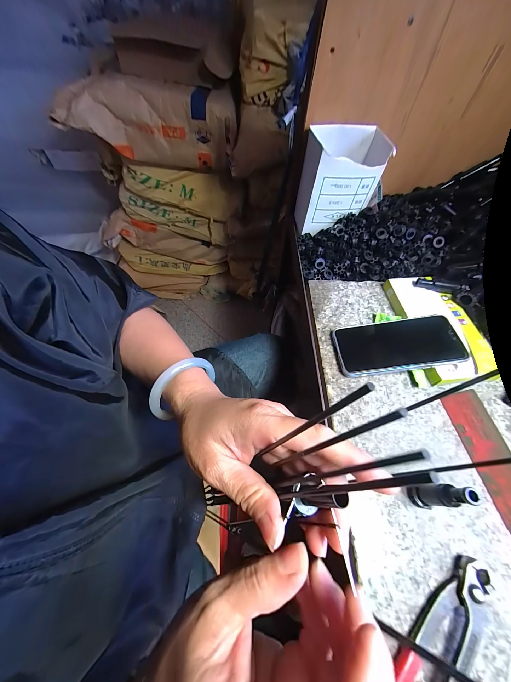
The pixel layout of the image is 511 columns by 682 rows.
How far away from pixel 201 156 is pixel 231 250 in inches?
15.52

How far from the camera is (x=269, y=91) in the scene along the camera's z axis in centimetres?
73.4

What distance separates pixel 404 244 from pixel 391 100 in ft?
0.741

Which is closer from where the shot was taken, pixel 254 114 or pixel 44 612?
pixel 44 612

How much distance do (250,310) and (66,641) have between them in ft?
4.020

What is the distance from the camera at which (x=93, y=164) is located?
1.243 m

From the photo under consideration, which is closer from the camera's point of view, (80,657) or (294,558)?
(294,558)

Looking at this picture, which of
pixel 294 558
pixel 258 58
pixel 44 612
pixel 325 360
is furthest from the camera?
pixel 258 58

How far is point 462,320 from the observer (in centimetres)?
34.9

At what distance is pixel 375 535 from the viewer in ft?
0.756

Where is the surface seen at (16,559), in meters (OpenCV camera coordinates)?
(-0.133, 0.122, 0.131)

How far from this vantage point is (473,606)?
0.199m

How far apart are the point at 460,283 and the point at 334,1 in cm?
39.4

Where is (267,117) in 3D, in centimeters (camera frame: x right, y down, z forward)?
(3.9, -74.1, 77.9)

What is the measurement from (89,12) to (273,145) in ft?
2.794

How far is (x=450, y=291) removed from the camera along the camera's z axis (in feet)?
1.228

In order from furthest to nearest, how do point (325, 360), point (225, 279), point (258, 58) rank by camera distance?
point (225, 279), point (258, 58), point (325, 360)

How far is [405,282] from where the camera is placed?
15.35 inches

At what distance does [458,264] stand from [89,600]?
24.22 inches

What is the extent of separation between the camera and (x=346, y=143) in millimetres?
421

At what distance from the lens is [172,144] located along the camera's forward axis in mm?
754

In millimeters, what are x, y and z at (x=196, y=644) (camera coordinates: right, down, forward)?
(-28, 146, 113)

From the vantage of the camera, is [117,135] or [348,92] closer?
[348,92]
